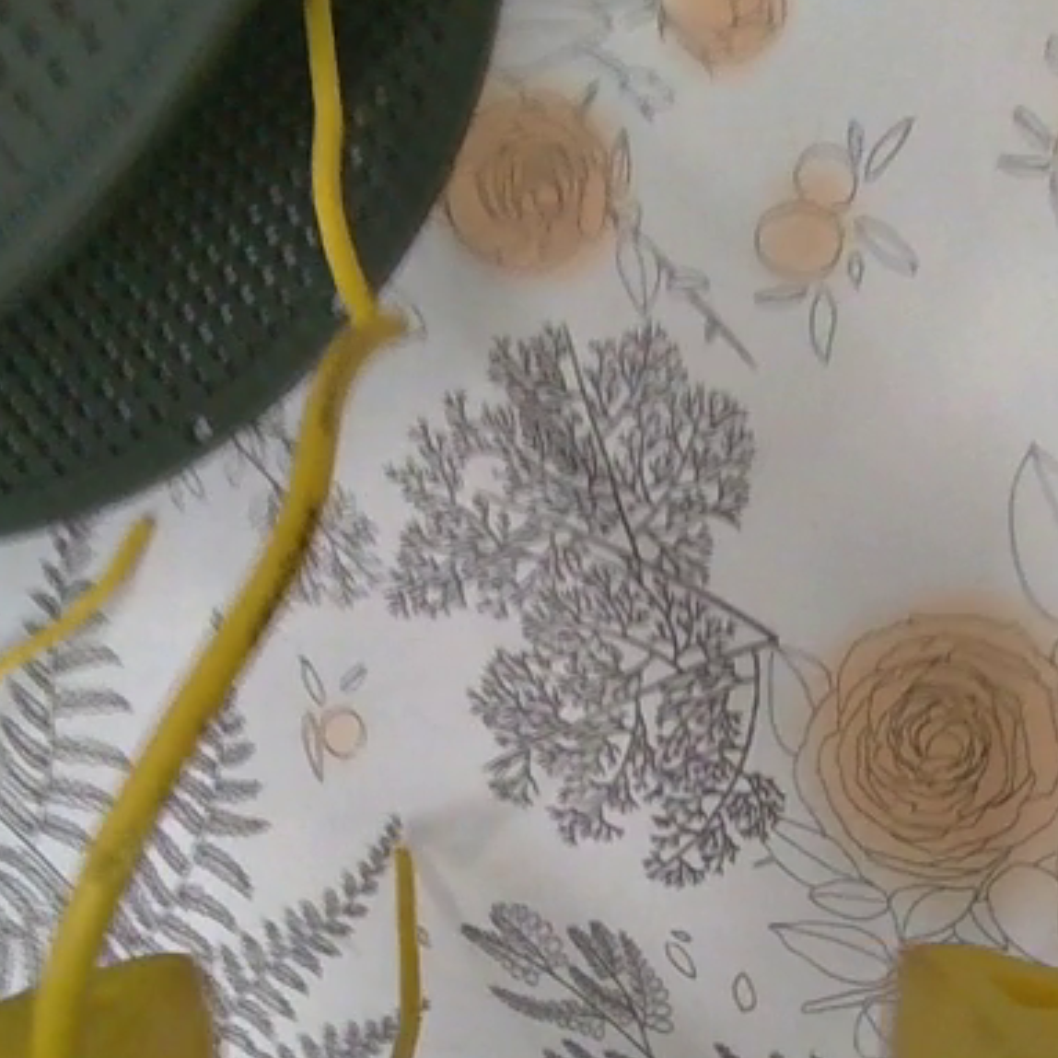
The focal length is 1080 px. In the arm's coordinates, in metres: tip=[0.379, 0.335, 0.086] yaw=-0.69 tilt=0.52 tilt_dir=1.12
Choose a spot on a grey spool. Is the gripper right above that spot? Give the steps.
Grey spool: pixel (167, 302)
Spot straight below the gripper: (612, 859)
Offset right in the image ≈ -0.068 m
Offset up in the image ≈ 0.088 m
Image right, in the arm's axes = (cos(yaw), sin(yaw)) = (cos(-0.69), sin(-0.69)) = (0.771, -0.637)
Image up, in the arm's axes = (-sin(yaw), cos(yaw)) = (0.637, 0.771)
Move = offset right × image right + offset up × image up = -0.068 × (0.771, -0.637) + 0.088 × (0.637, 0.771) = (0.004, 0.111) m
Target = tip + move = (0.379, 0.335) + (0.004, 0.111) = (0.383, 0.446) m
Length of the move = √(0.004² + 0.111²) = 0.111 m
Lined up (within 0.02 m)? 0.111 ≥ 0.02, so no
